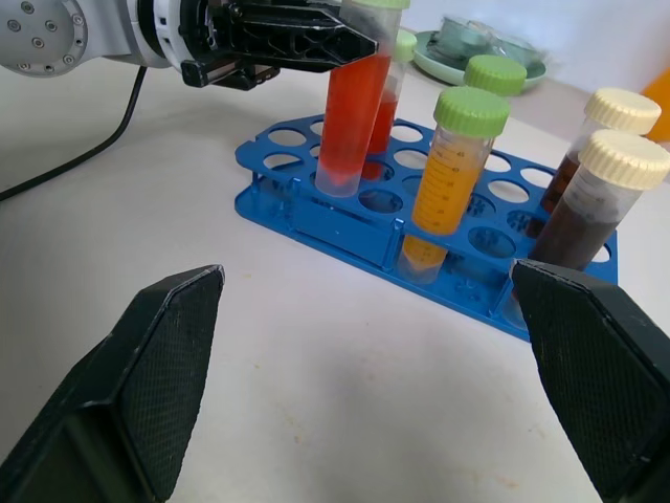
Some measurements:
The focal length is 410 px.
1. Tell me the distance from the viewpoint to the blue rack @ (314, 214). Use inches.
10.2 inches
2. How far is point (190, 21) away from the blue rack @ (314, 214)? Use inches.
4.8 inches
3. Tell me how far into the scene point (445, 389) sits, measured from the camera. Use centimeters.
21.5 centimeters
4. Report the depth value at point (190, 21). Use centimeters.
20.5 centimeters
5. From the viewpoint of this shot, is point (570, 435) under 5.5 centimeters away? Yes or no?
No
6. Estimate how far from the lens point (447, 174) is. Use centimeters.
20.8 centimeters
